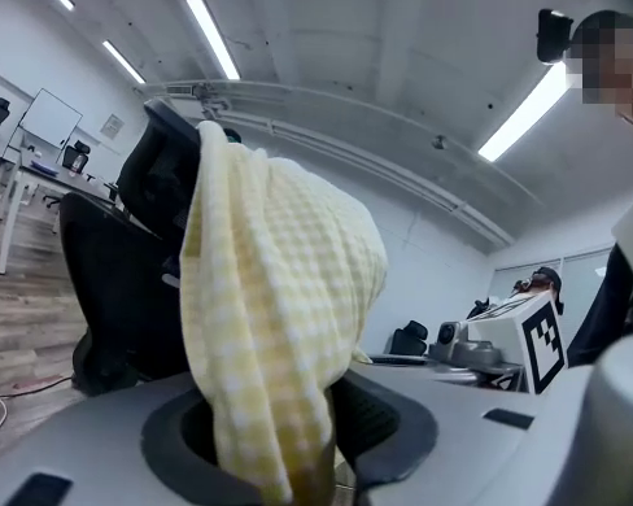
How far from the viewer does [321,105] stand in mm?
2753

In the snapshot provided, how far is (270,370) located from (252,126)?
3.606 m

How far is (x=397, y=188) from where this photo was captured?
2918 mm

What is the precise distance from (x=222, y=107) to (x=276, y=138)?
3.766ft

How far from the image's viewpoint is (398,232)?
2.784 metres

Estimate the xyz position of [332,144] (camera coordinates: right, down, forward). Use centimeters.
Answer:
(24.6, -147.0, 251.3)

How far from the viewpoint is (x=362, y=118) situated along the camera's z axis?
2691 millimetres

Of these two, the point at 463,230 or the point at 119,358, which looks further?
the point at 463,230

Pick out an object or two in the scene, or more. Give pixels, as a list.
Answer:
- cloth (278, 284)

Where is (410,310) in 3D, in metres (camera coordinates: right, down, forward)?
(1.312, 0.777, 2.556)

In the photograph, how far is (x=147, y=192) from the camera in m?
0.173

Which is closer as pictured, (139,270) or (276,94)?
(139,270)

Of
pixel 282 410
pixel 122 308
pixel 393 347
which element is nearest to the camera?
pixel 282 410

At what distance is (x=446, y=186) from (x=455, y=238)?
0.782 metres

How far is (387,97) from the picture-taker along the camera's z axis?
7.900 feet

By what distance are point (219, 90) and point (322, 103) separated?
194.3 centimetres

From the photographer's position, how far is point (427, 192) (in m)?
2.421

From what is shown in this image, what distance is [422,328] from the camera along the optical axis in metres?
2.395
